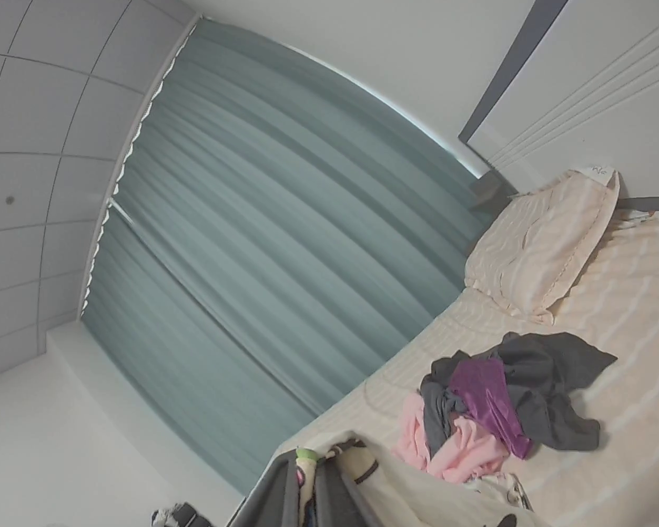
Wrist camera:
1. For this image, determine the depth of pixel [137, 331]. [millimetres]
Maybe 2143 mm.
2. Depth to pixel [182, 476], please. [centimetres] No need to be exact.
Depth: 188 cm.
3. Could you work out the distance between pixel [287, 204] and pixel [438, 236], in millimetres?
It's about 891 mm.
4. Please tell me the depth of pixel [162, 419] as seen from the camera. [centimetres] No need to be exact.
It's about 221 cm away.
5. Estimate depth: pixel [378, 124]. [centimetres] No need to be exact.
It's 150 cm away.
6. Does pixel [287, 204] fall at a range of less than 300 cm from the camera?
yes
